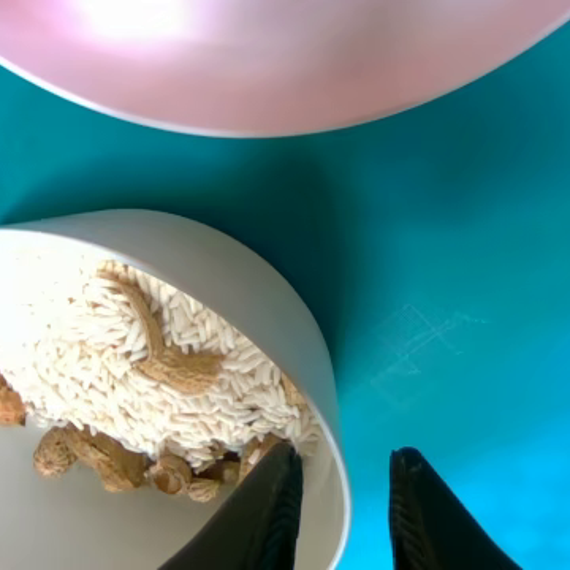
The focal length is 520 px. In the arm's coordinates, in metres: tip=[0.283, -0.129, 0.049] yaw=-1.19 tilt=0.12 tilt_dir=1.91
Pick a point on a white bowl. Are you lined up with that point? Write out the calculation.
White bowl: pixel (22, 521)
Where the gripper would land: (366, 327)
Gap right in the image ~ -0.094 m
Gap up in the image ~ -0.052 m
Image right, in the arm's axes = (cos(yaw), sin(yaw)) = (cos(-1.19), sin(-1.19)) = (0.372, -0.928)
Image up, in the arm's axes = (-sin(yaw), cos(yaw)) = (0.928, 0.372)
Move = gap right * image right + gap up * image up = -0.094 * (0.372, -0.928) + (-0.052) * (0.928, 0.372) = (-0.083, 0.068) m
New position = tip + move = (0.283, -0.129) + (-0.083, 0.068) = (0.200, -0.061) m
Distance to move = sqrt((-0.083)**2 + 0.068**2) = 0.107 m
Lined up (within 0.02 m)? 0.107 >= 0.02, so no
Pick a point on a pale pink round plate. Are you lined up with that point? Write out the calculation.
Pale pink round plate: pixel (227, 68)
Where the gripper would land: (366, 327)
Gap right in the image ~ -0.031 m
Gap up in the image ~ 0.066 m
Image right, in the arm's axes = (cos(yaw), sin(yaw)) = (cos(-1.19), sin(-1.19)) = (0.372, -0.928)
Image up, in the arm's axes = (-sin(yaw), cos(yaw)) = (0.928, 0.372)
Move = gap right * image right + gap up * image up = -0.031 * (0.372, -0.928) + 0.066 * (0.928, 0.372) = (0.050, 0.053) m
New position = tip + move = (0.283, -0.129) + (0.050, 0.053) = (0.333, -0.076) m
Distance to move = sqrt(0.050**2 + 0.053**2) = 0.073 m
Lined up (within 0.02 m)? 0.073 >= 0.02, so no
